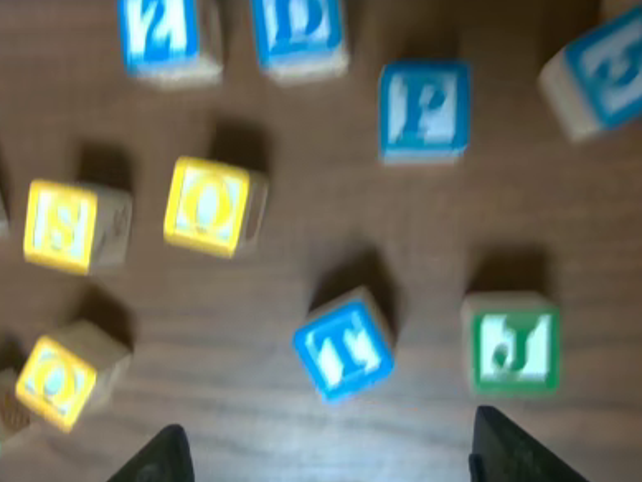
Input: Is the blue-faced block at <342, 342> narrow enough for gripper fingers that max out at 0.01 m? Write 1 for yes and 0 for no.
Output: 0
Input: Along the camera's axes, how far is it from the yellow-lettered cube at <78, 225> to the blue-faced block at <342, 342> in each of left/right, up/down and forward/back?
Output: right by 0.104 m, then down by 0.045 m, then back by 0.012 m
